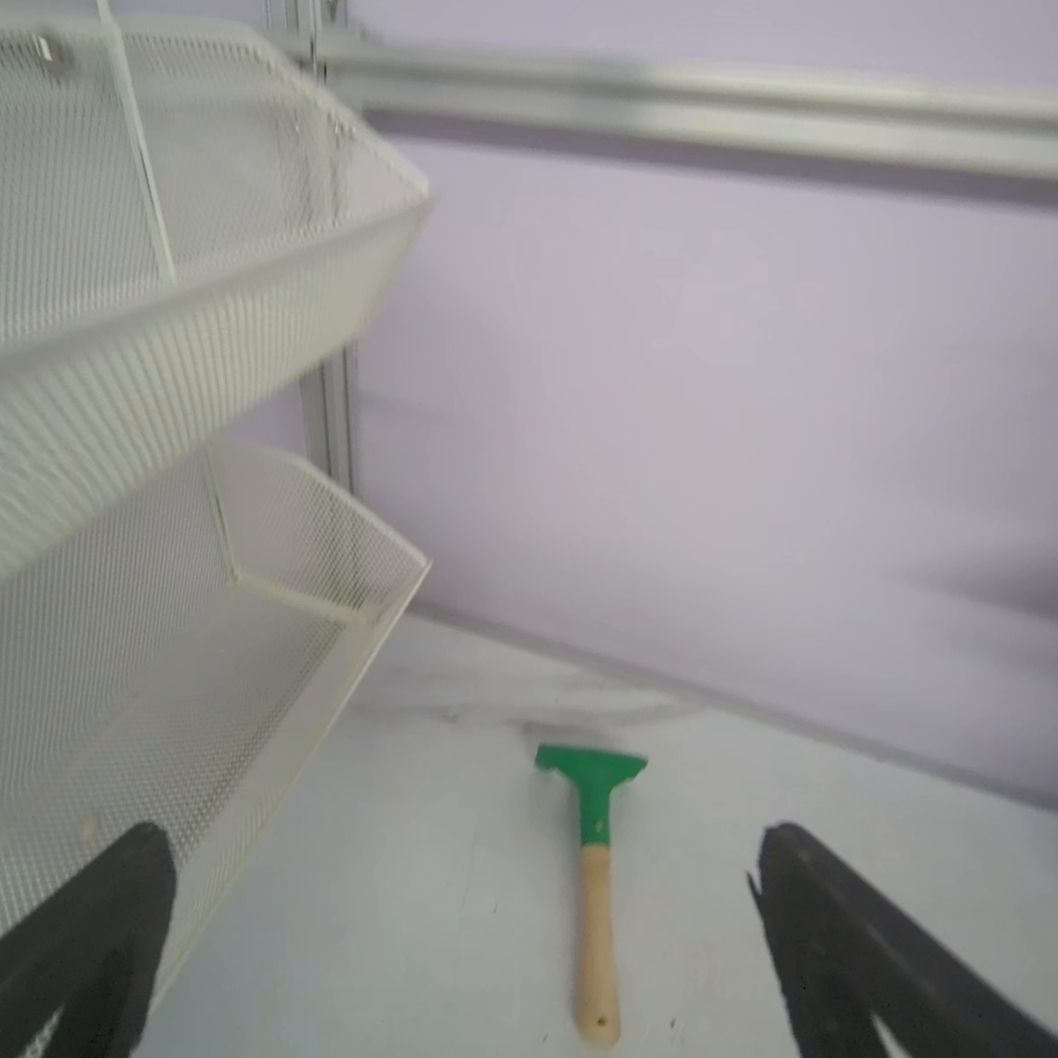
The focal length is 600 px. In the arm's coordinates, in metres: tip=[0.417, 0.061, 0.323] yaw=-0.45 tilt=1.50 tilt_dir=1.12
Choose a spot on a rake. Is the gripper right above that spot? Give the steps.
Rake: at (591, 852)
Going straight down, the gripper lands: below the image
Offset right in the image ≈ 0.092 m
Offset up in the image ≈ 0.158 m
Image right, in the arm's axes = (cos(yaw), sin(yaw)) = (cos(-0.45), sin(-0.45)) = (0.900, -0.435)
Image up, in the arm's axes = (-sin(yaw), cos(yaw)) = (0.435, 0.900)
Move = offset right × image right + offset up × image up = 0.092 × (0.900, -0.435) + 0.158 × (0.435, 0.900) = (0.152, 0.102) m
Target = tip + move = (0.417, 0.061) + (0.152, 0.102) = (0.569, 0.163) m
Distance to move = √(0.152² + 0.102²) = 0.183 m
Lined up (within 0.02 m)? 0.183 ≥ 0.02, so no
